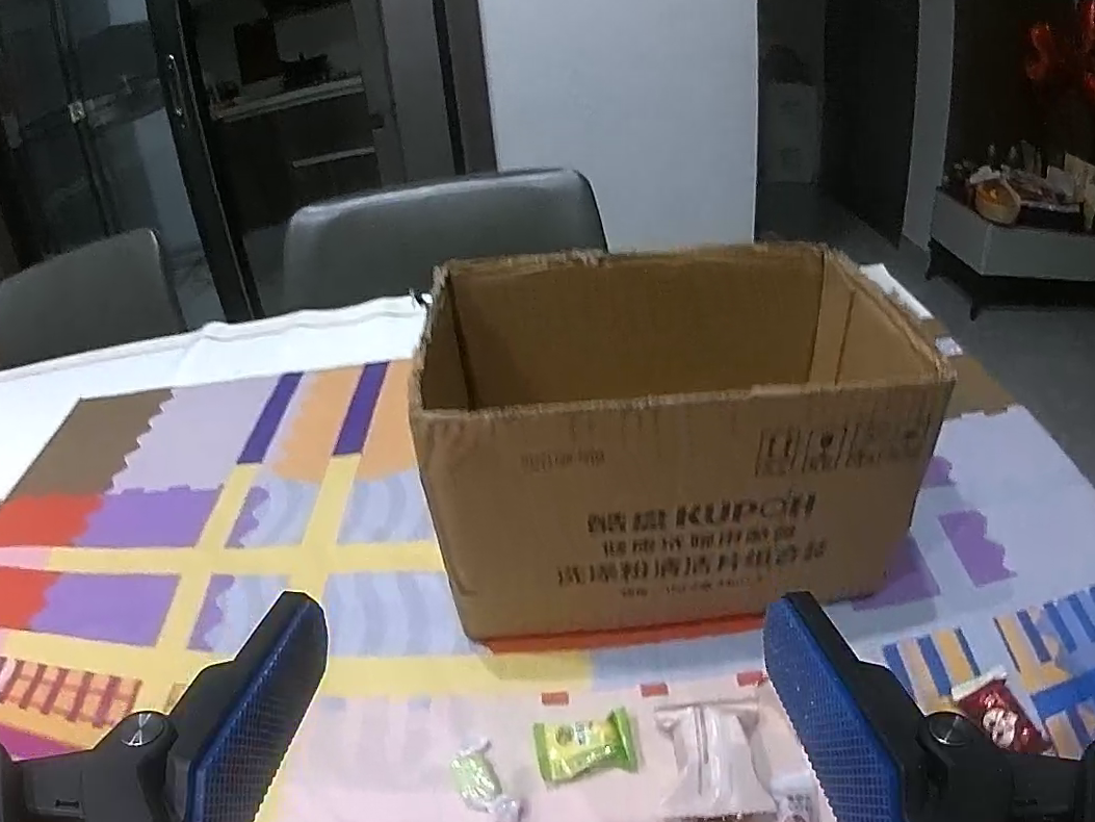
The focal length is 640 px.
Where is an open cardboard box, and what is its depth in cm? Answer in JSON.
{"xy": [687, 438], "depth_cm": 24.3}
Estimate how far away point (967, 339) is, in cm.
187.2
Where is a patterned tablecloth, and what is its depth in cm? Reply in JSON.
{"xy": [115, 553], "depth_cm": 40.2}
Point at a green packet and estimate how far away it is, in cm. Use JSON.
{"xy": [585, 749], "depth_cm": 26.6}
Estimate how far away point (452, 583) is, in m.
0.298
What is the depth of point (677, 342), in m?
0.382
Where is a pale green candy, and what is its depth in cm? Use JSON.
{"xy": [479, 780], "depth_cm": 25.9}
